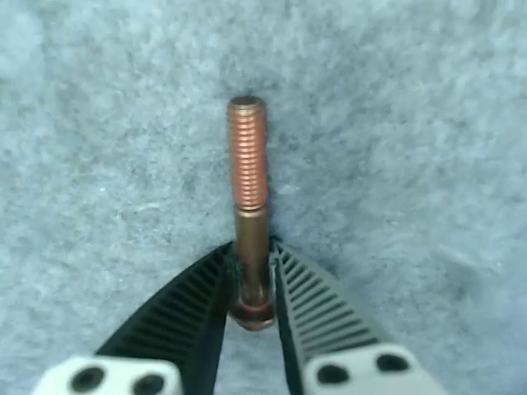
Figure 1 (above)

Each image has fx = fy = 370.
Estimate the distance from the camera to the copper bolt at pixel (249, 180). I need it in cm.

9.5

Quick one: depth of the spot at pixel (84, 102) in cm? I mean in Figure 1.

9.3

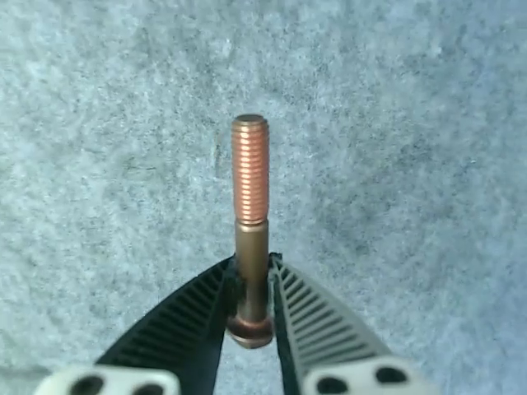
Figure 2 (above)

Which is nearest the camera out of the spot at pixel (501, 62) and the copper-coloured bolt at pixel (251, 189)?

copper-coloured bolt at pixel (251, 189)

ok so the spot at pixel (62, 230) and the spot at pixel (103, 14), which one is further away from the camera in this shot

spot at pixel (62, 230)

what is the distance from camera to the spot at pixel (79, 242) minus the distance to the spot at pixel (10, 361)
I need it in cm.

-3.1

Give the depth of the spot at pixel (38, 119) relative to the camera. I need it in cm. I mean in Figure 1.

9.6

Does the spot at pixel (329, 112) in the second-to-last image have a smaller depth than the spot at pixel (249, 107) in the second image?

yes

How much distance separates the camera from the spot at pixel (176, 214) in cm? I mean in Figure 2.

16.7

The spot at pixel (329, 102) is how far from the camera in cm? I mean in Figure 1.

8.8

